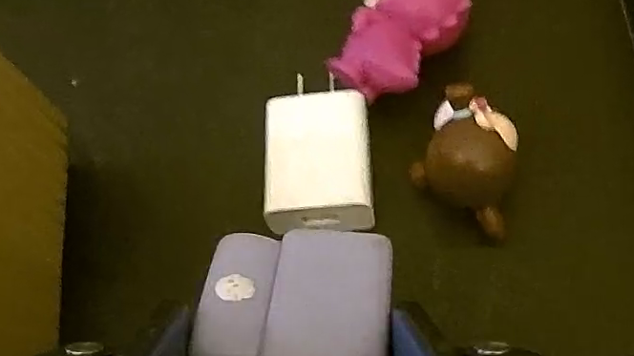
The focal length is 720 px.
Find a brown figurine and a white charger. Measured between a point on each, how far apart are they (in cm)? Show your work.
Brown figurine: pixel (469, 159), depth ≈ 22.6 cm
White charger: pixel (315, 134), depth ≈ 25.2 cm
Gap in the image plane ≈ 5.0 cm
Depth gap = 25.2 - 22.6 = 2.6 cm
Distance = √(gap in the image plane² + depth gap²) = √(5.0² + 2.6²) = 5.6 cm
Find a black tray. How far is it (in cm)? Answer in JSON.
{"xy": [161, 9], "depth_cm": 32.2}
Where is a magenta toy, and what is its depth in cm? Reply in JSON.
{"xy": [415, 13], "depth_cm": 25.6}
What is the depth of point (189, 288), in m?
0.252
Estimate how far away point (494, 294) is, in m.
0.231
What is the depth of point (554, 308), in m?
0.224
